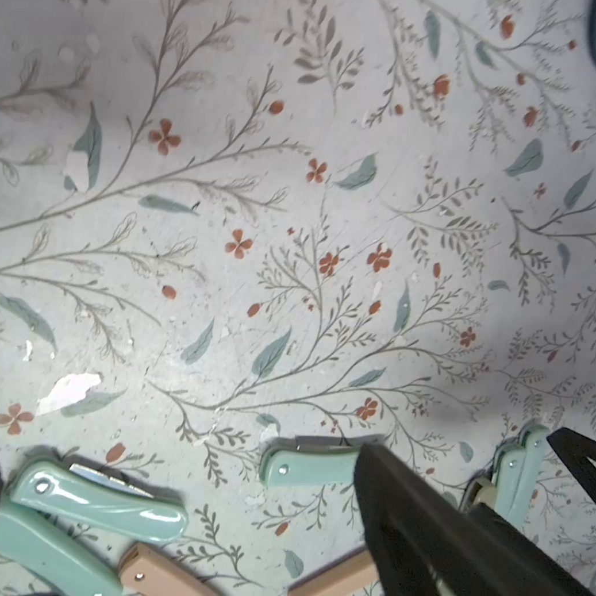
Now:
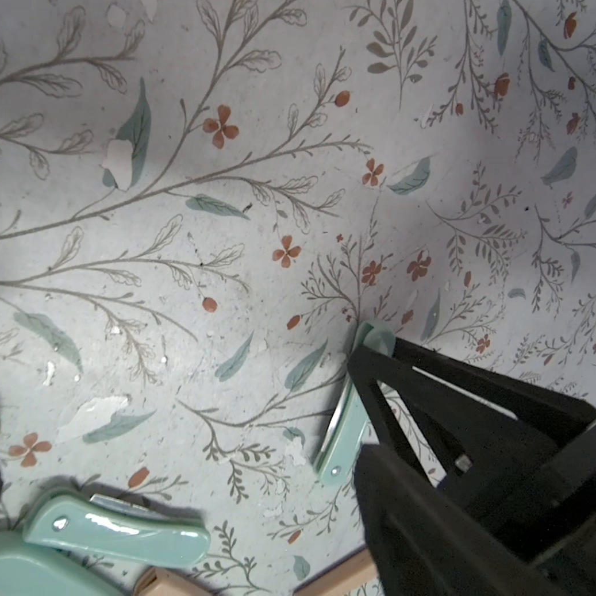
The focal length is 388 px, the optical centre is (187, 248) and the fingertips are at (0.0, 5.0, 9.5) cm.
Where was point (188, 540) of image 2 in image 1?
[168, 518]
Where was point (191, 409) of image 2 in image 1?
[161, 390]
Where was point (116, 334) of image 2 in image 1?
[85, 317]
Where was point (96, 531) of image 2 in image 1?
[78, 500]
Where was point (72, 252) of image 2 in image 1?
[42, 245]
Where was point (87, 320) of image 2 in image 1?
[58, 304]
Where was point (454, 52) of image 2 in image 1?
[384, 60]
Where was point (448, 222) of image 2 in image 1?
[404, 215]
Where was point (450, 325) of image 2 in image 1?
[425, 317]
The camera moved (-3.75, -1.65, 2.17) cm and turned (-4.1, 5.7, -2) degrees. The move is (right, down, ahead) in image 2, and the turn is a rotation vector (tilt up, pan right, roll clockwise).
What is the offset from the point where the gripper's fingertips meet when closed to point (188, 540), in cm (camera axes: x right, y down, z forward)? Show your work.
In image 1: (168, 518)
Lens distortion: small
Corrected for the turn = (168, 518) rotated by (4.1, -5.7, 2) degrees = (122, 480)
Shift in x = 122 - 188 = -66 px
Pixels from centre = 122 - 187 = -65 px
Depth = (focal length * move right - pixels from centre * move ahead) / shift = (388 * (-3.75) - (-65) * 2.17) / (-66) = (-1455 - (-141.05)) / (-66) = -1313.95 / (-66) = 19.9 cm
Right of the camera: about 0.1 cm
Down from the camera: about 14.0 cm
Offset = (right, down, depth) - fingertips = (0.1, 14.0, 19.9) - (0.0, 5.0, 9.5) = (0.1, 9.0, 10.4) cm
Between the fingers? no
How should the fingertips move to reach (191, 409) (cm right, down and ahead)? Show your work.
In image 1: (161, 390)
Lens distortion: small
Corrected for the turn = (161, 390) rotated by (4.1, -5.7, 2) degrees = (118, 359)
Shift in x = 118 - 191 = -73 px
Pixels from centre = 118 - 187 = -69 px
Depth = (focal length * move right - pixels from centre * move ahead) / shift = (388 * (-3.75) - (-69) * 2.17) / (-73) = (-1455 - (-149.73)) / (-73) = -1305.27 / (-73) = 17.9 cm
Right of the camera: about 0.2 cm
Down from the camera: about 7.0 cm
Offset = (right, down, depth) - fingertips = (0.2, 7.0, 17.9) - (0.0, 5.0, 9.5) = (0.2, 2.0, 8.4) cm
Between the fingers? no
